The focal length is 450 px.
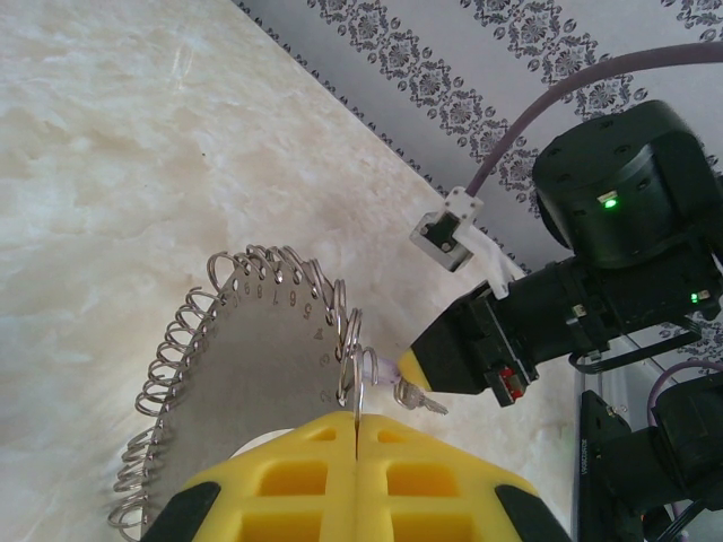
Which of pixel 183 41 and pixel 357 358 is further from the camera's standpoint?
pixel 183 41

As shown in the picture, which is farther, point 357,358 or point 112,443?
point 112,443

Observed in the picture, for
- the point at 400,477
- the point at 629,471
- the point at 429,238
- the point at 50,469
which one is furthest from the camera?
the point at 629,471

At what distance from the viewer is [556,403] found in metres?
0.467

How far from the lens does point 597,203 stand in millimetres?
210

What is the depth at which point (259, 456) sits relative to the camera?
0.235 ft

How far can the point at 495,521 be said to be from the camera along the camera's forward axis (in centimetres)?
5.6

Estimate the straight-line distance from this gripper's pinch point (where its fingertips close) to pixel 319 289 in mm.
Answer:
46

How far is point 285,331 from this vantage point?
135 millimetres

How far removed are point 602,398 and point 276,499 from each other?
571 mm

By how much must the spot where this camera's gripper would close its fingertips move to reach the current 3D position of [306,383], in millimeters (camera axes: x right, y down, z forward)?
(-14, -4, 30)

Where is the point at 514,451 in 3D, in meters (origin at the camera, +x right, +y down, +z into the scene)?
(0.140, 0.154, 0.386)

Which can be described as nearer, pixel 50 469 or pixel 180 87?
pixel 50 469

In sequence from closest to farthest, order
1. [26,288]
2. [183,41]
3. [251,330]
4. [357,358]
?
1. [357,358]
2. [251,330]
3. [26,288]
4. [183,41]

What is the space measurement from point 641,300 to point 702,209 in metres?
0.057

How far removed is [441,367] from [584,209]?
0.143 meters

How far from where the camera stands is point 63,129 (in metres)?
0.317

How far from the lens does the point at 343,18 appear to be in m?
0.638

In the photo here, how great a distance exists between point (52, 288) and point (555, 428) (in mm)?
442

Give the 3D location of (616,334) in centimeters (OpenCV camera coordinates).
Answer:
(15.1, 3.5, 25.4)

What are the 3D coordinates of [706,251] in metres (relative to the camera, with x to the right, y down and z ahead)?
(0.178, -0.012, 0.222)

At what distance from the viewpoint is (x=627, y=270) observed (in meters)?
0.238

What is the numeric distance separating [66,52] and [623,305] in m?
0.453

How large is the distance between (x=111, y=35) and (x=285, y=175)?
204 mm

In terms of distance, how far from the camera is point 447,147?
66.3 centimetres

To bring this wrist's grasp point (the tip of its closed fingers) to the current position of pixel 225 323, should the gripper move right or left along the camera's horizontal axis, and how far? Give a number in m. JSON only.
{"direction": "left", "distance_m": 0.047}

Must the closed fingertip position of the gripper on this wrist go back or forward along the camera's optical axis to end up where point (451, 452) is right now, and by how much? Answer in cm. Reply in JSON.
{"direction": "back", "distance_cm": 2.0}
